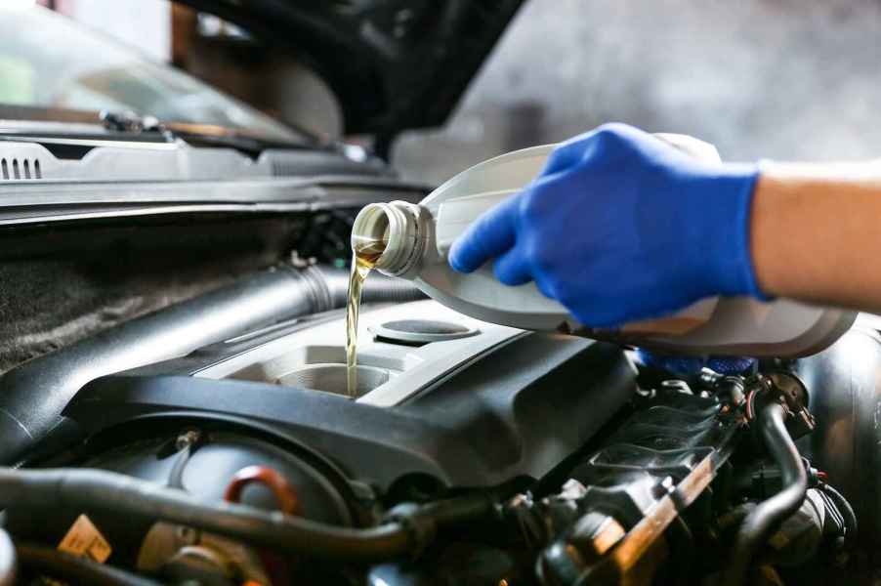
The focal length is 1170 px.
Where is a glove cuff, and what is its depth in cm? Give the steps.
Location: (733, 230)
Endpoints: (730, 164), (734, 296)
Size in pixels = sqrt((734 - 730)**2 + (296 - 164)**2) = 132 px
Physical size ~ 7.6 cm
Distance from the camera = focal length * physical size / size in pixels = 1170 * 7.6 / 132 = 67.4 cm
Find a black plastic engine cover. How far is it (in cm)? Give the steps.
Location: (416, 432)
Endpoints: (68, 416), (627, 400)
Size in pixels = sqrt((627 - 68)**2 + (416 - 400)**2) = 559 px
Physical size ~ 36.6 cm
Distance from the camera = focal length * physical size / size in pixels = 1170 * 36.6 / 559 = 76.6 cm
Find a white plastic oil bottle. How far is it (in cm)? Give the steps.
Location: (531, 311)
Endpoints: (359, 213), (836, 338)
Size in pixels = sqrt((836 - 359)**2 + (338 - 213)**2) = 493 px
Physical size ~ 33.7 cm
Distance from the camera = focal length * physical size / size in pixels = 1170 * 33.7 / 493 = 80.0 cm
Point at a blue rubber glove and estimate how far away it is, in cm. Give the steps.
Location: (622, 230)
Endpoints: (455, 241), (748, 224)
Size in pixels = sqrt((748 - 455)**2 + (241 - 224)**2) = 293 px
Physical size ~ 17.7 cm
Distance from the camera = focal length * physical size / size in pixels = 1170 * 17.7 / 293 = 70.7 cm
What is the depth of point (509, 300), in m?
0.81
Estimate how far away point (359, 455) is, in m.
0.71
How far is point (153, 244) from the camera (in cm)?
101.4
